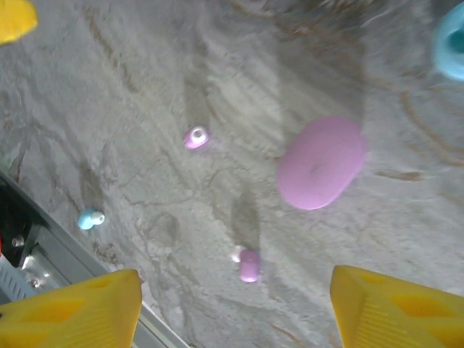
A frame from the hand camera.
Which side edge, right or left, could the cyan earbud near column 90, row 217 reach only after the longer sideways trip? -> Right.
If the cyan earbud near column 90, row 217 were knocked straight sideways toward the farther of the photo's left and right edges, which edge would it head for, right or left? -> Right.
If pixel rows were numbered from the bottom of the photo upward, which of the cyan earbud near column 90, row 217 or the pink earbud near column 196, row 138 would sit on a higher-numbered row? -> The pink earbud.
